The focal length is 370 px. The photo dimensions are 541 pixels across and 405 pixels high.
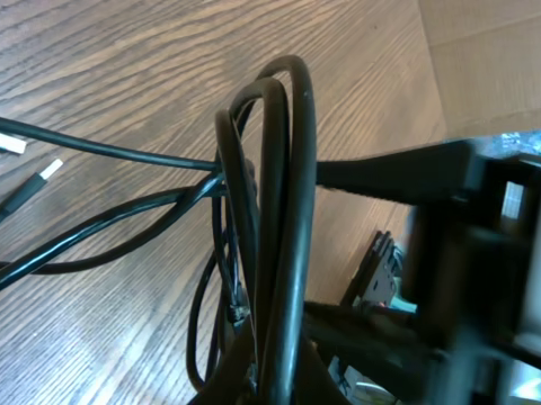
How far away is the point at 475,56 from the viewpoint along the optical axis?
0.687 metres

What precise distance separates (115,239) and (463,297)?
0.214 m

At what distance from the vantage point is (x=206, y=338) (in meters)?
0.310

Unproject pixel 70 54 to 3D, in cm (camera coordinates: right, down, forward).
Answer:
(-12.5, -9.3, 23.0)

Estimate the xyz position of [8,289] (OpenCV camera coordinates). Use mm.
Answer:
(-147, 49, 206)

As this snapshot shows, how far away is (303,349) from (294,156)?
3.8 centimetres

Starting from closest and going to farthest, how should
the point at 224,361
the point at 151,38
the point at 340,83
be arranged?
the point at 224,361
the point at 151,38
the point at 340,83

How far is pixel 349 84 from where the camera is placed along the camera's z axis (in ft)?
1.600

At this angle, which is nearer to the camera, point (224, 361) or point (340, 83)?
point (224, 361)

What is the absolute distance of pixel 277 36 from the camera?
1.243 feet

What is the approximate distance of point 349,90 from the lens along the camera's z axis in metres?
0.488

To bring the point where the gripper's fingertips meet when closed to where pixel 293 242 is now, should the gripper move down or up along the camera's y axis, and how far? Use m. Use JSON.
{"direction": "up", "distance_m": 0.026}

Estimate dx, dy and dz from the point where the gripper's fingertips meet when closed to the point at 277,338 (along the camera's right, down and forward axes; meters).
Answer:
(0.000, -0.010, -0.031)

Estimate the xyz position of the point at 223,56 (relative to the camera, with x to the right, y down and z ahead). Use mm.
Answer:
(-41, -129, 324)

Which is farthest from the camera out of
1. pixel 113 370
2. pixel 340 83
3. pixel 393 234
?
pixel 393 234

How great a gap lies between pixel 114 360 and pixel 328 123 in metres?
0.337

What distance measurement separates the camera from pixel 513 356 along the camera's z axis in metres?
0.124

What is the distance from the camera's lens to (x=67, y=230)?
22.9 centimetres

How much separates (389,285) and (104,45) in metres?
0.441

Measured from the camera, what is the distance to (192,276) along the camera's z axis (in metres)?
0.298

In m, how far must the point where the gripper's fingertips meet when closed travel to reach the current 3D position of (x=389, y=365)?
0.061

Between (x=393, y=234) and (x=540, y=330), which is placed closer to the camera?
(x=540, y=330)

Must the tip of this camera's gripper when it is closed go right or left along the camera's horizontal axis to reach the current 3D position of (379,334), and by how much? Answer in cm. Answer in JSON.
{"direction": "right", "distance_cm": 4.1}

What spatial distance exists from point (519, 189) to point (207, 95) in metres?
0.247

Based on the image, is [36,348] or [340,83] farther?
[340,83]

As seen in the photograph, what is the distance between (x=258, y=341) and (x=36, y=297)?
20.3 cm

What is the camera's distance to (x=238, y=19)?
0.338 meters
